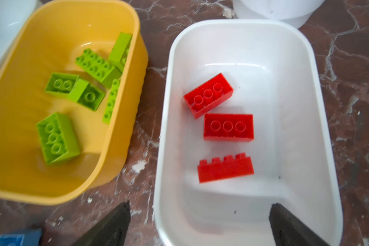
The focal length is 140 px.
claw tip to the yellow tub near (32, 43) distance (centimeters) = 30
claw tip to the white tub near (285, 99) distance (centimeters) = 18
